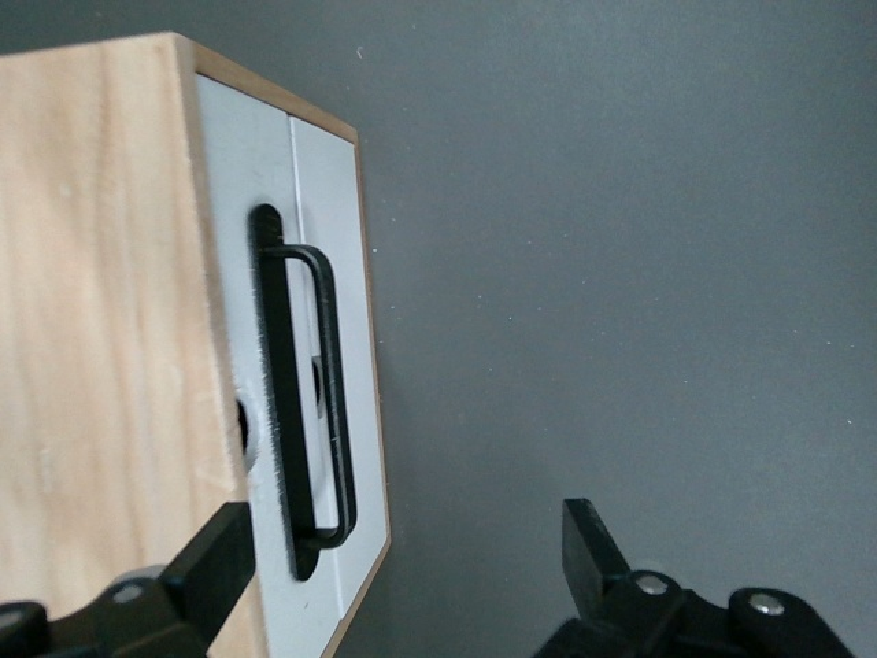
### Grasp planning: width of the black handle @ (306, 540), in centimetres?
A grasp on the black handle @ (306, 540) requires a jaw opening of about 3.6 centimetres.

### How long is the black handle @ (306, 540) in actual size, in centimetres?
The longest side of the black handle @ (306, 540) is approximately 16.4 centimetres.

